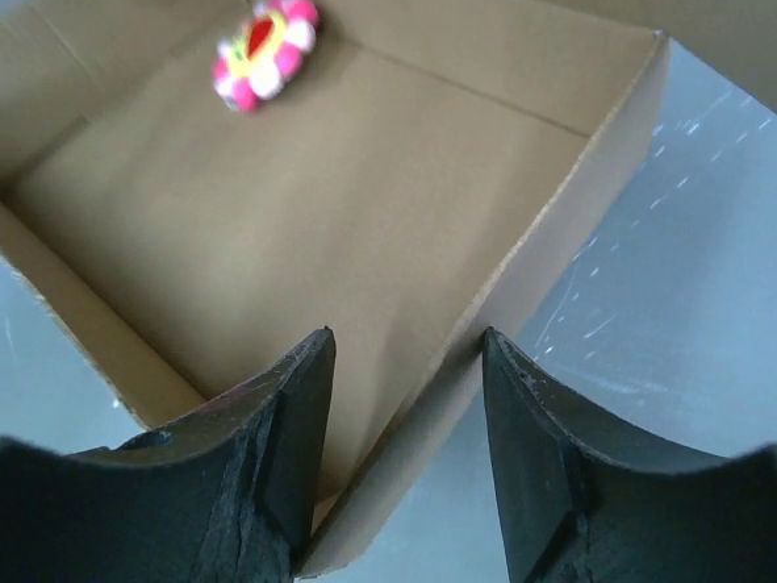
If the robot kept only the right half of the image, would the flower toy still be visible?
no
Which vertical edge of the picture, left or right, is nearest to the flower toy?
left
